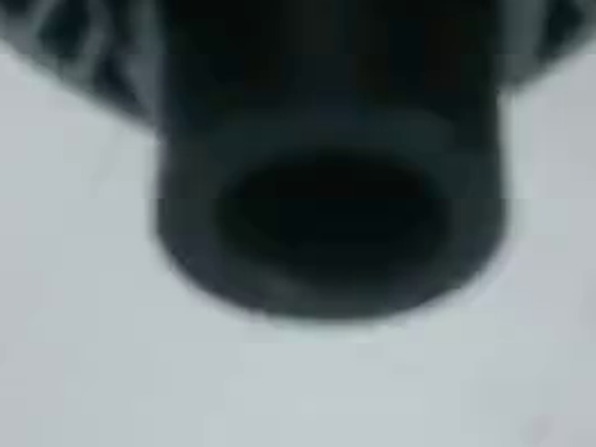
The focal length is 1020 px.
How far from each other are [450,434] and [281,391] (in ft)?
0.13

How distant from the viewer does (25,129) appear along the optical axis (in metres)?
0.21

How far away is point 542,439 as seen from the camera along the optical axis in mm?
241

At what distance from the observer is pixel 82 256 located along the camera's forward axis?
0.22 metres

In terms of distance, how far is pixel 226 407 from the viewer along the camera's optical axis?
231 mm

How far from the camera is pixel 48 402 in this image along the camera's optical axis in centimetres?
22.6

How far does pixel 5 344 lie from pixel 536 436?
4.85 inches

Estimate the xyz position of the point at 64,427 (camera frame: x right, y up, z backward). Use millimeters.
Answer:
(-53, -46, -228)

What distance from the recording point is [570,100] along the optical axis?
22.4 cm

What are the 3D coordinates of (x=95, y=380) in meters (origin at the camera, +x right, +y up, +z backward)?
(-0.045, -0.035, -0.226)

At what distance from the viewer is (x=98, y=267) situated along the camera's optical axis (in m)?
0.22

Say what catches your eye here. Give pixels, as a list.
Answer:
- black cylindrical plastic sleeve (335, 215)

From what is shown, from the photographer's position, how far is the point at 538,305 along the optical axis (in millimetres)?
234
